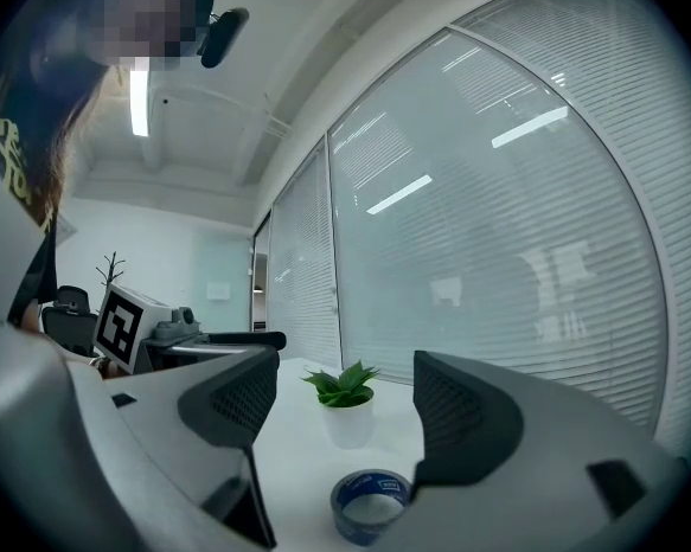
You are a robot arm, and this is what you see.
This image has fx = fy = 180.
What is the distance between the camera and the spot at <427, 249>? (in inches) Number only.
21.2
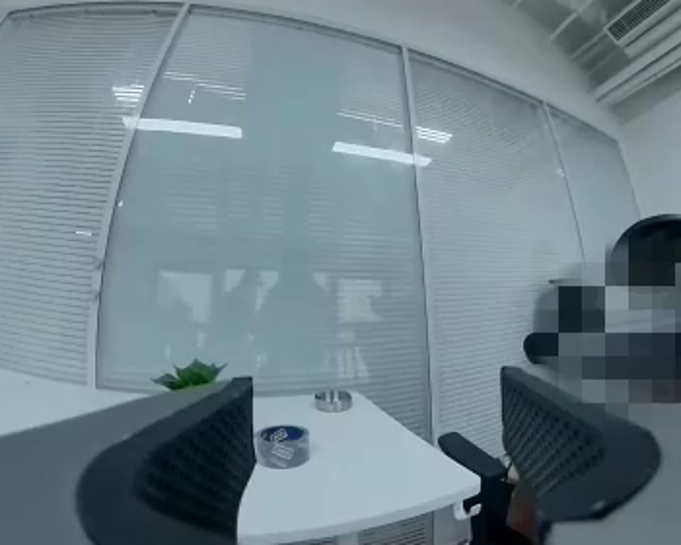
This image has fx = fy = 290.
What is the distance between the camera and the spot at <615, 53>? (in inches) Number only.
59.4
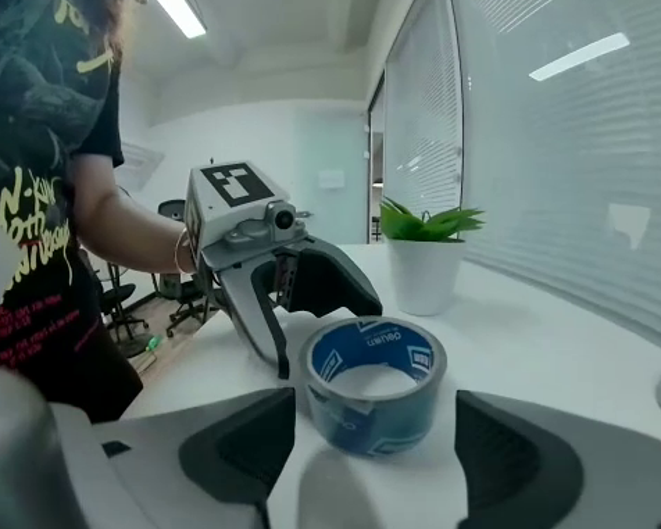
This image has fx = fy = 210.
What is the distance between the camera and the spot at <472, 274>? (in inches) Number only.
17.1
